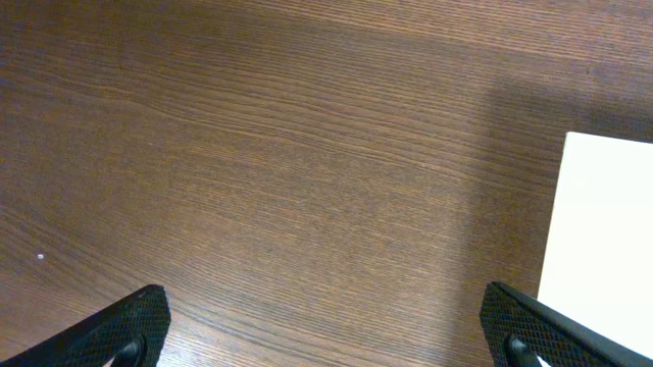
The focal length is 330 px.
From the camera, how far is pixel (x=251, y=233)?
approx. 0.272m

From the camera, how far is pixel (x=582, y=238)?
approx. 0.198m

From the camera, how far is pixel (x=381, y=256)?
approx. 0.254m

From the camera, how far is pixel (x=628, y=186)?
approx. 0.194m

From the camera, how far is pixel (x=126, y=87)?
approx. 0.302m

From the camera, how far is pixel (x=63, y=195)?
approx. 0.303m

